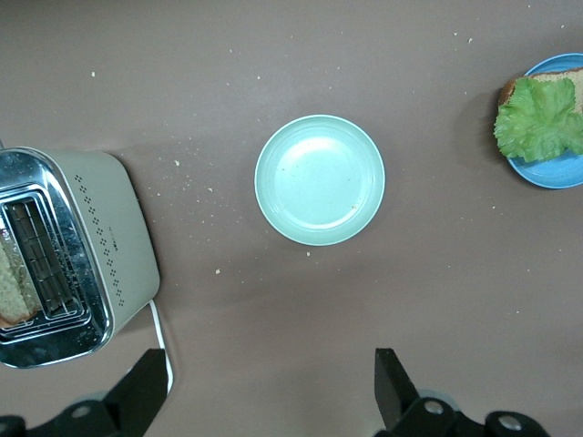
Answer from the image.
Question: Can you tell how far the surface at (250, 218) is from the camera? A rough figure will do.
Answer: I'd say 22 inches.

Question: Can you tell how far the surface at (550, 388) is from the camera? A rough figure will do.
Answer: I'd say 25 inches.

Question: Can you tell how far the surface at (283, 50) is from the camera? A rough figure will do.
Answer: I'd say 21 inches.

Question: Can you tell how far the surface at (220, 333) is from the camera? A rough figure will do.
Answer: I'd say 24 inches.

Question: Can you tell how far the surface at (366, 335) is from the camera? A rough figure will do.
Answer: I'd say 24 inches.

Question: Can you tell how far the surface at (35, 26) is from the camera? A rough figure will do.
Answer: I'd say 20 inches.

